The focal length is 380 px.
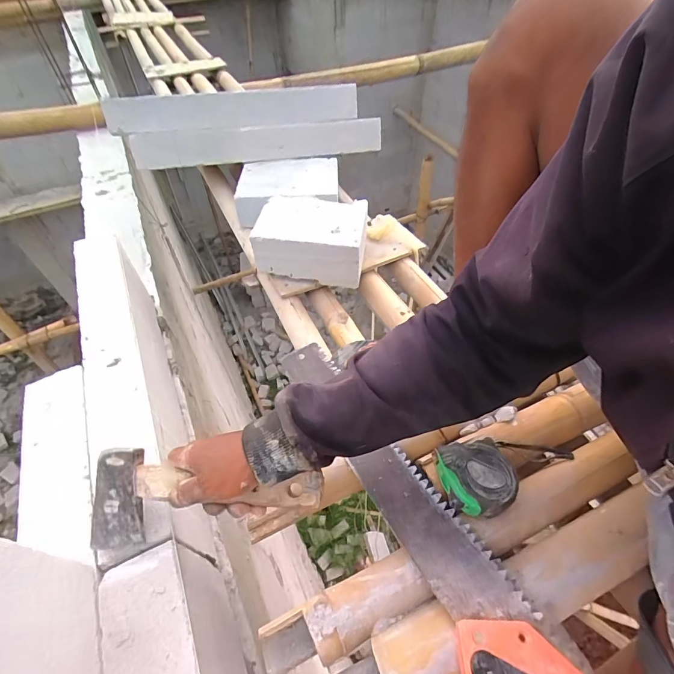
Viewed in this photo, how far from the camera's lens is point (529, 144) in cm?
33.4

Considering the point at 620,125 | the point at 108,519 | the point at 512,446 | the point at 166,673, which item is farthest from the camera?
the point at 512,446

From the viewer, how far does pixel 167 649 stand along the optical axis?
0.335m

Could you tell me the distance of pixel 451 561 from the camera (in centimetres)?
38.0

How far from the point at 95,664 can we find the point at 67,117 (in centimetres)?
164.3

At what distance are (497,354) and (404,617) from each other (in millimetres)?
273

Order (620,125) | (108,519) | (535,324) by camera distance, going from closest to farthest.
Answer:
(620,125) < (535,324) < (108,519)

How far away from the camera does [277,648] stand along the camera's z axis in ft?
1.264

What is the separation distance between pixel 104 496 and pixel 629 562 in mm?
542

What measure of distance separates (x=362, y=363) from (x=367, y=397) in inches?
1.34

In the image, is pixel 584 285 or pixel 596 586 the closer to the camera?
pixel 584 285

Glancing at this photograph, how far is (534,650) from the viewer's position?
1.059 ft

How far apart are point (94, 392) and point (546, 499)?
22.97 inches

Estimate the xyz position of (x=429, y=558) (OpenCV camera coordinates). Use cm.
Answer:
(9.3, 22.3, 38.3)

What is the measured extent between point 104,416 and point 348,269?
0.435 meters

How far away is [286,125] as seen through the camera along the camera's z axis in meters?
0.912

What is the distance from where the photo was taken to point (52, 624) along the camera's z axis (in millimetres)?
292

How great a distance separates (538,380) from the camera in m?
0.339

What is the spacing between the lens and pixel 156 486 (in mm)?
384

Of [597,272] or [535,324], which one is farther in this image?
[535,324]

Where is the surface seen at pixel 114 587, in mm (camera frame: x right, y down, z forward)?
(-215, 241, 367)

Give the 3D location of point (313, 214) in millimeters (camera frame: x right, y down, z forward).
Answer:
(-43, -228, 709)

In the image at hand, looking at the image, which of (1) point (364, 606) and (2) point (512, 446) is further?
(2) point (512, 446)
